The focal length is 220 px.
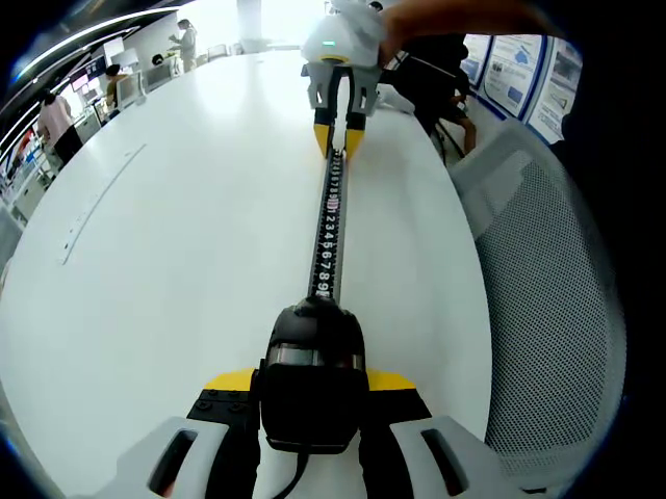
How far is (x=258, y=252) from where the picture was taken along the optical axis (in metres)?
0.202

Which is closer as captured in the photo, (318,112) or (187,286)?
(187,286)

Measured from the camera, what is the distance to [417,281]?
0.198m

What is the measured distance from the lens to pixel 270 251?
204 mm

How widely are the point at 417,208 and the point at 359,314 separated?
0.505ft

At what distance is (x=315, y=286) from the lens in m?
0.184

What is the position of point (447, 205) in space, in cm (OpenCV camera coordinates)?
(17.1, -7.9, 25.4)

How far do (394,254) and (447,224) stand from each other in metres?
0.097

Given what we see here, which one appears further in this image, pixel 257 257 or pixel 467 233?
pixel 467 233

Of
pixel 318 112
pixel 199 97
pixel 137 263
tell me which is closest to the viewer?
pixel 137 263

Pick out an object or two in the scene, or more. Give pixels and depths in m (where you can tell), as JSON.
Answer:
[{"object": "mesh chair", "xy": [551, 292]}, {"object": "blade", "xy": [328, 230], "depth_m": 0.209}]

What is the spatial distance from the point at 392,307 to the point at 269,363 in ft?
0.439

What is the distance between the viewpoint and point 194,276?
18.6cm

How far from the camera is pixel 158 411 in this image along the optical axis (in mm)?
121

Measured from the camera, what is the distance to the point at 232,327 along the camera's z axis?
16.7 cm

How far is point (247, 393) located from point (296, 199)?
0.204 m

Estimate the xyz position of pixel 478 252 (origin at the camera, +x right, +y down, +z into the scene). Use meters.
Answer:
(0.218, -0.016, 0.249)

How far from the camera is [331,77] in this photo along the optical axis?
0.628 feet
